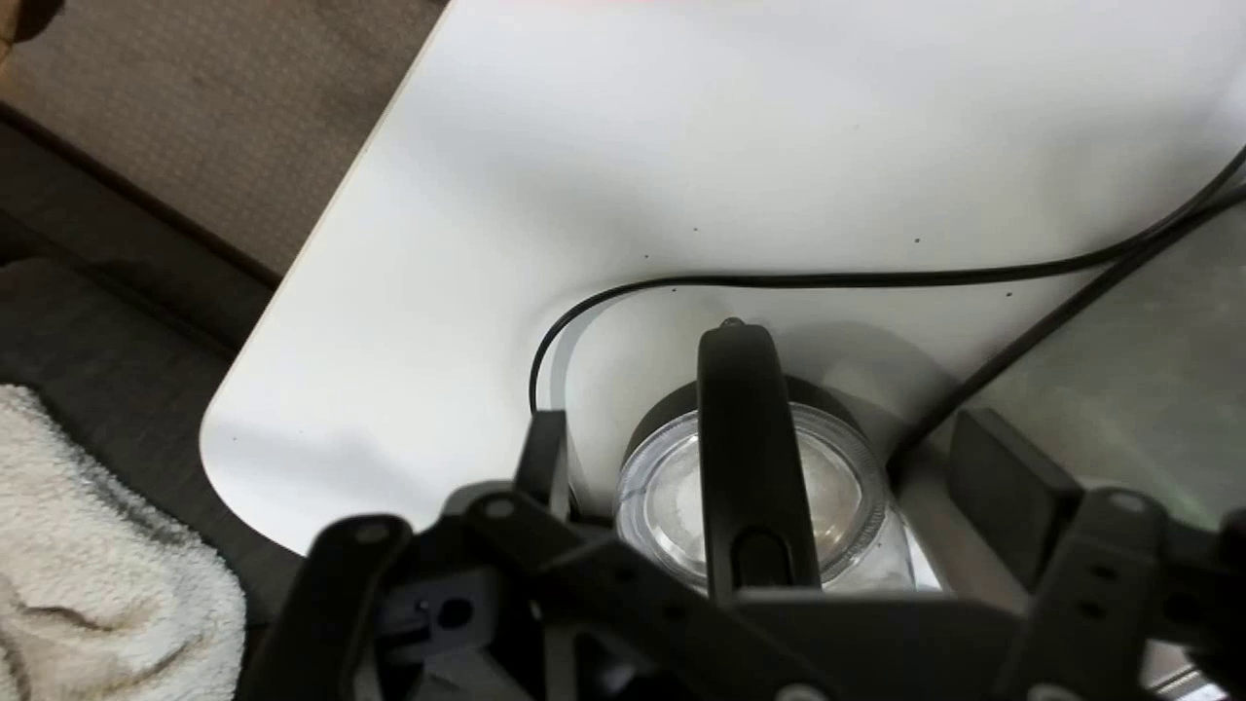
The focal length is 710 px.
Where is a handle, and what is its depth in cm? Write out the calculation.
Pixel: (748, 457)
Edge pixels: (700, 463), (798, 451)
Size in the image = √((798 - 700)² + (463 - 451)²) = 99 px
Actual size ≈ 3.5 cm
Depth = focal length × actual size / size in the image = 710 × 3.5 / 99 = 25.1 cm
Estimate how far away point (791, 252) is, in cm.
36.6
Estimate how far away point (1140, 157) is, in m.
0.333
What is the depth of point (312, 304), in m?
0.392
